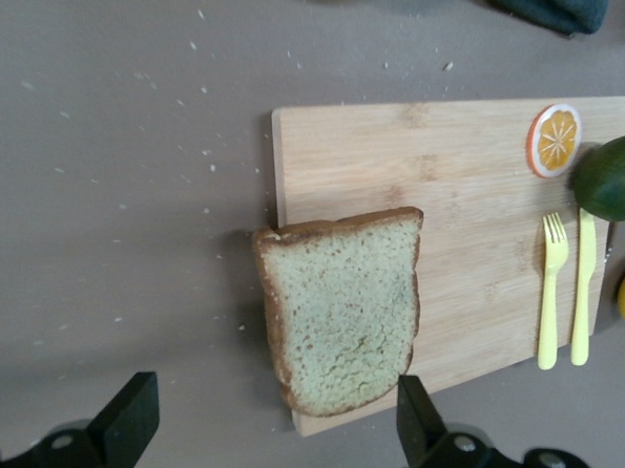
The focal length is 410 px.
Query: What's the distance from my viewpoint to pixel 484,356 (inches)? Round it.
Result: ~14 in
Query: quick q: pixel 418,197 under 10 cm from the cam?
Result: no
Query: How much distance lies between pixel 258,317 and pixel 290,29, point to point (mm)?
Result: ~188 mm
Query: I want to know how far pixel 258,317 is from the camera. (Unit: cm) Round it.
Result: ~28 cm
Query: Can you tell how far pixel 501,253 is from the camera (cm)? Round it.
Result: ~34 cm
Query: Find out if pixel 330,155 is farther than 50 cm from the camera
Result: no
